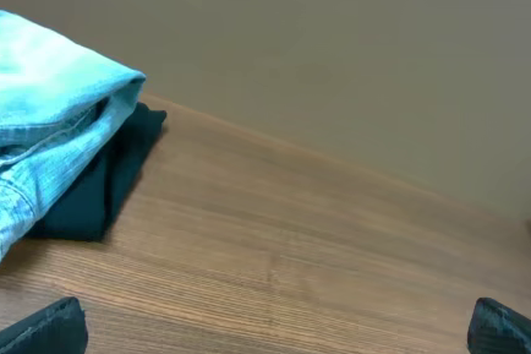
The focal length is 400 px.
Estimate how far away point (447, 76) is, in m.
0.590
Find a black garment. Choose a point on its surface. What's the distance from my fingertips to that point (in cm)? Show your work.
Where the fingertips would meet: pixel (276, 317), depth ≈ 9.5 cm
Black garment: pixel (98, 183), depth ≈ 33.0 cm
Ahead = object depth - fingertip depth = 33.0 - 9.5 = 23.5 cm
Right of the fingertips ≈ -15.1 cm
Down from the fingertips ≈ -2.9 cm
Straight-line distance = √(ahead² + right² + down²) = √(23.5² + (-15.1)² + (-2.9)²) = 28.1 cm
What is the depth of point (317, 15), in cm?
53.9
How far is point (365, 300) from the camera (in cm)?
38.6
